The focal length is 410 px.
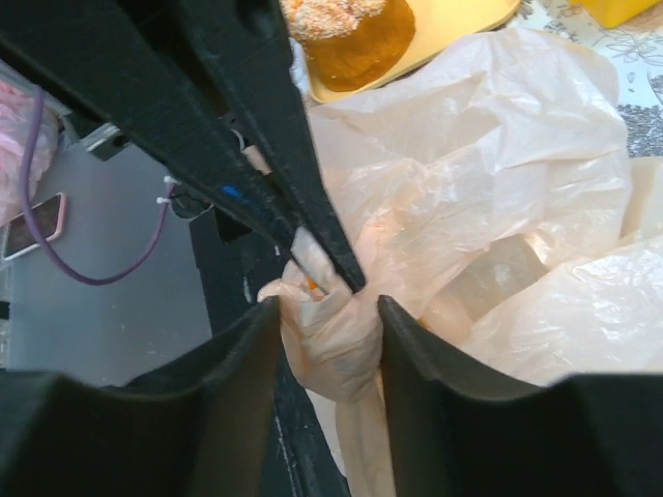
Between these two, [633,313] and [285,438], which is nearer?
[633,313]

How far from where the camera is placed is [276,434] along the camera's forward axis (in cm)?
35.7

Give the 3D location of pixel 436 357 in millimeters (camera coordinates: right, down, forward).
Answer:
(23, 23, 90)

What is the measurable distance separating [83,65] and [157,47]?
0.048 ft

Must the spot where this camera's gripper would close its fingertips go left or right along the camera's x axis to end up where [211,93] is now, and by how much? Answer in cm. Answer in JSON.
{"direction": "left", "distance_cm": 2.6}

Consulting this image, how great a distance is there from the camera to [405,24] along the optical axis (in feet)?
1.30

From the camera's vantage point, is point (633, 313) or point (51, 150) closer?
point (633, 313)

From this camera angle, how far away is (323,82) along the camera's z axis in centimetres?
43.4

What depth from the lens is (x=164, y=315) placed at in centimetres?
46.5

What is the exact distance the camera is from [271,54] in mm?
90

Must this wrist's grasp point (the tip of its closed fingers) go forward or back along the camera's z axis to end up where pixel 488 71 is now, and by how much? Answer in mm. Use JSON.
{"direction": "forward", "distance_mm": 24}

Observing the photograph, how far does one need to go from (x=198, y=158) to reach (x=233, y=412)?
0.06 meters

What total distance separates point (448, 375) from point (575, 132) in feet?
0.43

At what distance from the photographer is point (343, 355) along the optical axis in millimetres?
135

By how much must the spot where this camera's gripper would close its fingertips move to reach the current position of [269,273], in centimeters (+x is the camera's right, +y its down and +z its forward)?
(-6.1, 0.2, 26.2)

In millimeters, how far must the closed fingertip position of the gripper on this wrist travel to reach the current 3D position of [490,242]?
65

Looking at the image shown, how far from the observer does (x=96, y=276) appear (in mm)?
547

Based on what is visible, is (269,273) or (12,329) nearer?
(269,273)

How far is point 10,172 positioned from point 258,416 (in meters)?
0.76

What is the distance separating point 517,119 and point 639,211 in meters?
0.07

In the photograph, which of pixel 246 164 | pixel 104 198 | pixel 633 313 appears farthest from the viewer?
pixel 104 198

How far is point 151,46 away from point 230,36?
0.63 inches

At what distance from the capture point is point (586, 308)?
144 mm

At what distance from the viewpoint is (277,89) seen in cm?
9.4

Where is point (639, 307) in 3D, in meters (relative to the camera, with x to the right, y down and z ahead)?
(0.107, 0.019, 0.139)

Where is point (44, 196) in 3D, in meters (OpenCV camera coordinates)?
(-0.487, -0.096, 0.680)

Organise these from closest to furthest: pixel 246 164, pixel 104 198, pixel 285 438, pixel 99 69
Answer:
pixel 99 69, pixel 246 164, pixel 285 438, pixel 104 198
